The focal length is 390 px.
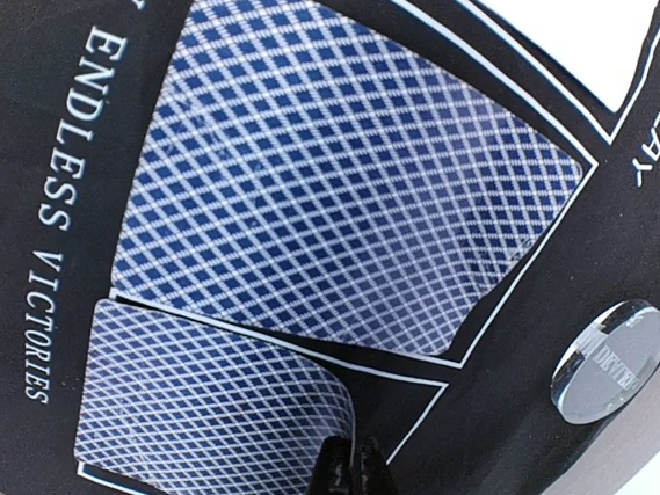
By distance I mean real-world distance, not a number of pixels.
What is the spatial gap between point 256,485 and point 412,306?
76 millimetres

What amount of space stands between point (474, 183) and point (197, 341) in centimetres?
7.0

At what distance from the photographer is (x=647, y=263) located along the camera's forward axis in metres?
0.112

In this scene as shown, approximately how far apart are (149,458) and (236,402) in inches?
1.47

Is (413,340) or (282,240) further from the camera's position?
(413,340)

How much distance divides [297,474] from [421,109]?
108 mm

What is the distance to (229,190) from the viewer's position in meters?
0.071

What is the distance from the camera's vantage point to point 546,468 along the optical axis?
0.534ft

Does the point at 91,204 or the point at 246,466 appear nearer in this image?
the point at 91,204

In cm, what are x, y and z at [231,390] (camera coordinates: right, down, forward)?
(-2.5, 3.6, 9.3)

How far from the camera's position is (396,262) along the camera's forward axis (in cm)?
8.6

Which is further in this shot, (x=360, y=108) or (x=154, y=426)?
(x=154, y=426)

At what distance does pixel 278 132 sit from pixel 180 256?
3.1 centimetres

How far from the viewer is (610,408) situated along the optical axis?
13.7cm

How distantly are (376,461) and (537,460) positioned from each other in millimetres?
133

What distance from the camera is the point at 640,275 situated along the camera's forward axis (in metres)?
0.114

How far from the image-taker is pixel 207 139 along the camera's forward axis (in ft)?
0.215

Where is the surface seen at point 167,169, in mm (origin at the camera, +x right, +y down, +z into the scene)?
(-29, -14, 66)

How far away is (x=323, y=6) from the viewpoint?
0.058 m

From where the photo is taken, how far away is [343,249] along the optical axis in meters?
0.081

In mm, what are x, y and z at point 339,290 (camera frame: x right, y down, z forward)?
(2, 9, 85)
